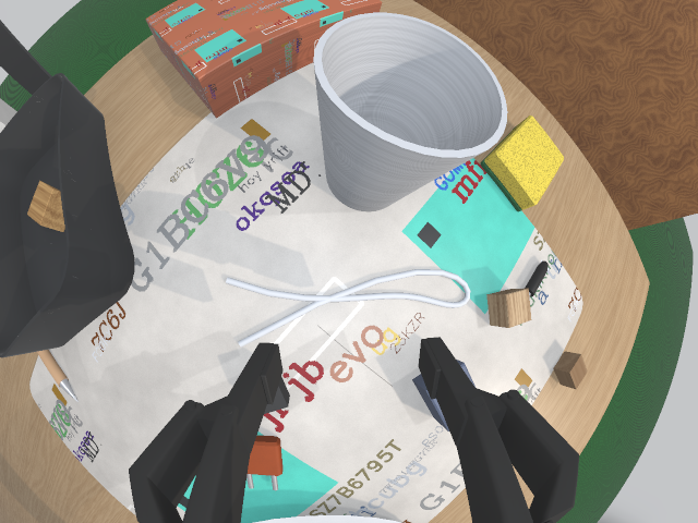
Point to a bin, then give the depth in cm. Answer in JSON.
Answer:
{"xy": [85, 217], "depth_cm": 11.3}

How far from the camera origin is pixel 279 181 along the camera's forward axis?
18.5 cm

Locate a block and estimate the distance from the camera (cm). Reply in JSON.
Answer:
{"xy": [508, 307], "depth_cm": 17.4}

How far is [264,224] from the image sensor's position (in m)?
0.18

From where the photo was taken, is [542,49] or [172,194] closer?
[172,194]

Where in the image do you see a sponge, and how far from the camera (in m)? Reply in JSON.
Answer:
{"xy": [524, 163], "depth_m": 0.190}

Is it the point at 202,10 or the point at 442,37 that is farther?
the point at 202,10

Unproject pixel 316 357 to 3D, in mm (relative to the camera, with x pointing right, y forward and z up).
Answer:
(-22, 176, -65)

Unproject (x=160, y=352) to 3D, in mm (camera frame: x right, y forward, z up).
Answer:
(-136, 159, -66)

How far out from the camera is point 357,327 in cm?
18.2

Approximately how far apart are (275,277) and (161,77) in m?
0.23

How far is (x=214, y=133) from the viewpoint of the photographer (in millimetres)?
182

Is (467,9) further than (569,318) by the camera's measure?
Yes

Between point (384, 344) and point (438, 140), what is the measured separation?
0.452 feet

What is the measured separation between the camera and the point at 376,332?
0.18 metres

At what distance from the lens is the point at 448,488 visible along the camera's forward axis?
0.581 ft

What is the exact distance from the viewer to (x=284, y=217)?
183 mm

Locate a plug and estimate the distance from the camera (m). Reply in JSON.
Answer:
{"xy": [265, 460], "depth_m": 0.149}

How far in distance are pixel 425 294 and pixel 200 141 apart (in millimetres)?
209

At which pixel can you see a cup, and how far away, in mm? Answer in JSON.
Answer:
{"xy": [405, 101], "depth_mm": 147}

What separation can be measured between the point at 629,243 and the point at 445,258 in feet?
1.15

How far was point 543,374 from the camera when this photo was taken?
202mm
